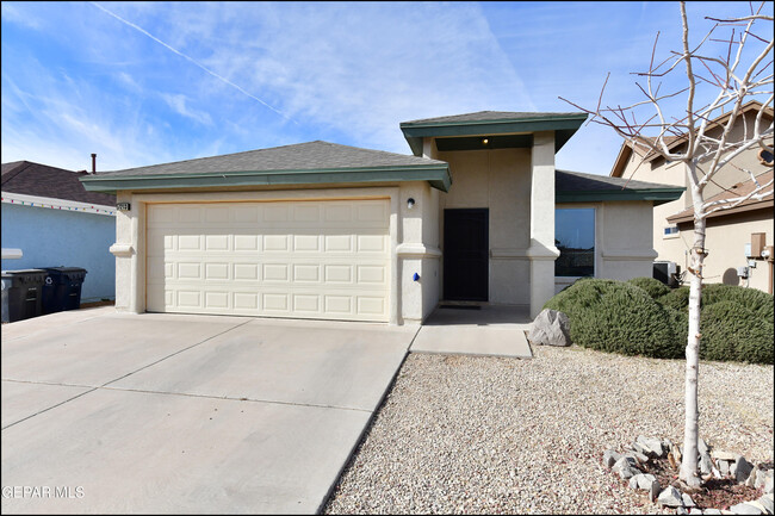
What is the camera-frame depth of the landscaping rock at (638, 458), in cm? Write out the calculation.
Edge pixels: (628, 452), (646, 462)
Physical size across the line of sight ~ 16.0 cm
Apparent size = sqrt((646 - 628)**2 + (462 - 452)**2) = 21 px
Focal length ~ 390 px
Depth = focal length * physical size / apparent size = 390 * 16.0 / 21 = 297.1 cm
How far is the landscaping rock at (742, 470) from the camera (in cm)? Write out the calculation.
Edge pixels: (747, 460), (733, 479)
Physical size across the line of sight ~ 16.7 cm
Apparent size = sqrt((747 - 733)**2 + (479 - 460)**2) = 24 px
Depth = focal length * physical size / apparent size = 390 * 16.7 / 24 = 271.4 cm
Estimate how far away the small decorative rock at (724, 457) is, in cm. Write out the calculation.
Edge pixels: (710, 452), (741, 456)
Physical size across the line of sight ~ 22.6 cm
Apparent size = sqrt((741 - 710)**2 + (456 - 452)**2) = 31 px
Depth = focal length * physical size / apparent size = 390 * 22.6 / 31 = 284.3 cm
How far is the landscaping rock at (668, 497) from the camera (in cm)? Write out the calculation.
Edge pixels: (657, 500), (682, 500)
Physical size across the line of sight ~ 16.2 cm
Apparent size = 682 - 657 = 25 px
Depth = focal length * physical size / apparent size = 390 * 16.2 / 25 = 252.7 cm
